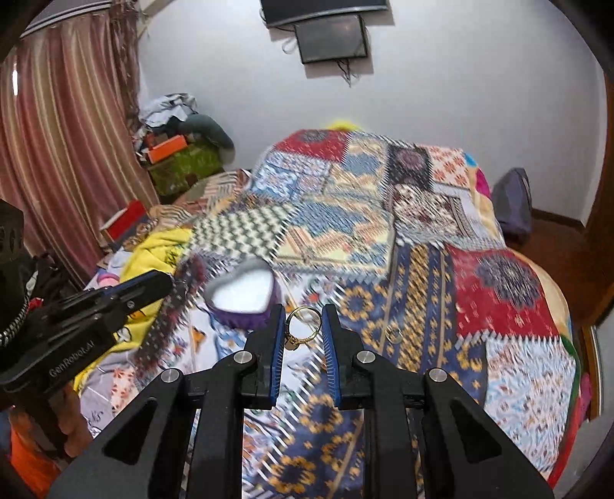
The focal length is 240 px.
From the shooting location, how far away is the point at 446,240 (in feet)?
1.135

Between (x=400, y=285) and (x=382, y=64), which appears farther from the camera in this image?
(x=382, y=64)

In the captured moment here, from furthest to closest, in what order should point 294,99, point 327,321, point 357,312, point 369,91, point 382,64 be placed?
point 294,99, point 369,91, point 382,64, point 357,312, point 327,321

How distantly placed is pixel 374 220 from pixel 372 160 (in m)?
0.372

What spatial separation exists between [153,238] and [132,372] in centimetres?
35.5

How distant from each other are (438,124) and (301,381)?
4.914ft

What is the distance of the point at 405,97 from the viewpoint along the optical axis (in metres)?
1.057

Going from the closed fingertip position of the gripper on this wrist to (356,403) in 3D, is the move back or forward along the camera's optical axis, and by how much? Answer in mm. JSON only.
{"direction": "back", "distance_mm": 66}

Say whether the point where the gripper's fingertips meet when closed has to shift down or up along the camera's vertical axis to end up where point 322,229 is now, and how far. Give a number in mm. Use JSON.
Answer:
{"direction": "up", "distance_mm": 74}

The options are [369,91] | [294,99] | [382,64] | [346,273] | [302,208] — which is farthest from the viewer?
[294,99]

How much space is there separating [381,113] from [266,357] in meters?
1.501

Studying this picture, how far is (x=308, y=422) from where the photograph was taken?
18.5 centimetres

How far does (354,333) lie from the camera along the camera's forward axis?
9.2cm

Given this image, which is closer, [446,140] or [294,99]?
[446,140]

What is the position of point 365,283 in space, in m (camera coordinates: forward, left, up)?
(0.291, -0.084, -0.037)

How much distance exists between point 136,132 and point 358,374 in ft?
7.717

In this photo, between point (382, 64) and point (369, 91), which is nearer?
point (382, 64)

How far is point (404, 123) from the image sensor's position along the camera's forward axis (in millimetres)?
1168

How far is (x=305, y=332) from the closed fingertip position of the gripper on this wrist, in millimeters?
147

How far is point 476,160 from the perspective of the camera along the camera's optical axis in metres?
1.108

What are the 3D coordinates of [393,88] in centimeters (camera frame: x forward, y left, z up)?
(104.4, -54.5, 95.8)

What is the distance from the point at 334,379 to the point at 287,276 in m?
0.269

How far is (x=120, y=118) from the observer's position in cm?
124.1

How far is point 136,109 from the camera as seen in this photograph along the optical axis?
145.6cm

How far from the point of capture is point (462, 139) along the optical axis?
3.491 ft

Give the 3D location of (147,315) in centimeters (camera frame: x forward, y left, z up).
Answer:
(44.8, 34.8, -14.2)

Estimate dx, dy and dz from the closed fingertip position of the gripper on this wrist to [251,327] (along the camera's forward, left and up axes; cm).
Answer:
(14.3, 5.9, -5.2)
